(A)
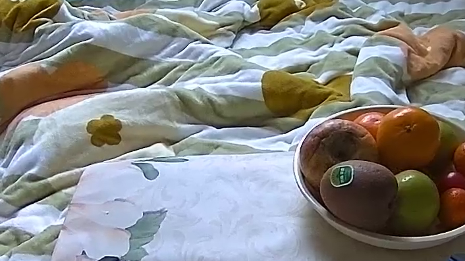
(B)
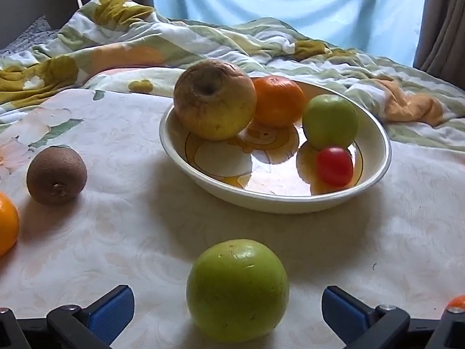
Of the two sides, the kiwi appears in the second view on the left.
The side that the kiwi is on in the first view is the right.
